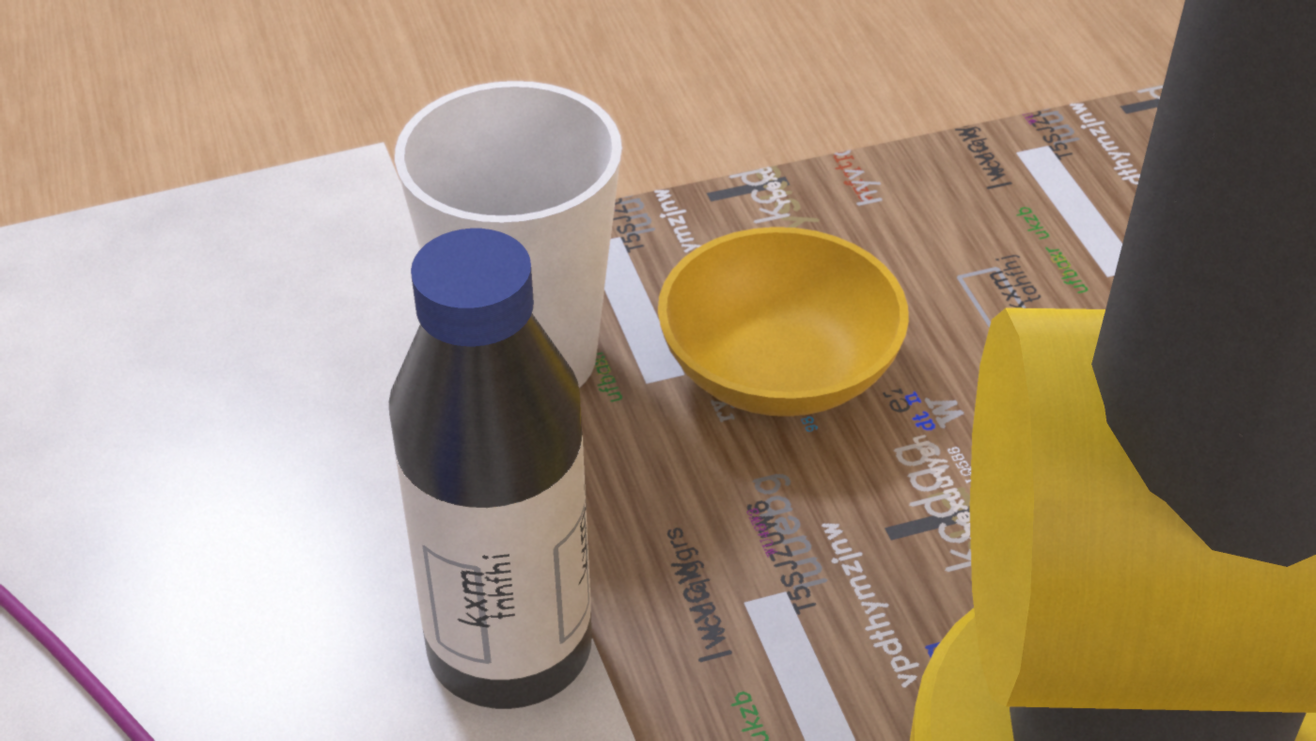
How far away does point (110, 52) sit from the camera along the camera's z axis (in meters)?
1.901

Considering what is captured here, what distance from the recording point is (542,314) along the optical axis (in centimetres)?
60.5

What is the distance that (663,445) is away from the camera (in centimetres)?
63.2

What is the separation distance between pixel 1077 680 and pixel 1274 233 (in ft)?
0.410

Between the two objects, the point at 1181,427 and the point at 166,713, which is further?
the point at 166,713

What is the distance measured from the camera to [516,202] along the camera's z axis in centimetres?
64.5

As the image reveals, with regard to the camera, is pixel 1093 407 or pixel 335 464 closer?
pixel 1093 407

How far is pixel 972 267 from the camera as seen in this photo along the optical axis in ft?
2.280

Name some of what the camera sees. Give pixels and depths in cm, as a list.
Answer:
- bottle (492, 478): 48.1 cm
- bowl (782, 320): 66.9 cm

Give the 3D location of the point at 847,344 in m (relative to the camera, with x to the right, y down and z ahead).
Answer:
(0.067, -0.009, 0.658)

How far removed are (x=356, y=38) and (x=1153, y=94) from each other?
1278mm

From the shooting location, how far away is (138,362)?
25.91 inches

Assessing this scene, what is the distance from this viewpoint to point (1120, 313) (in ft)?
1.262

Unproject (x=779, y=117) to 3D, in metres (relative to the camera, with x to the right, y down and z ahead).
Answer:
(0.119, -0.248, 1.818)

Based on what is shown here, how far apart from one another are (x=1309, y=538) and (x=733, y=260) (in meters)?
0.310

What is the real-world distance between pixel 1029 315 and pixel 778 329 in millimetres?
239

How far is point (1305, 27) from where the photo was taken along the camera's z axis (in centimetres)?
30.0

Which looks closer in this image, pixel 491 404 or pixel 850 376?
pixel 491 404
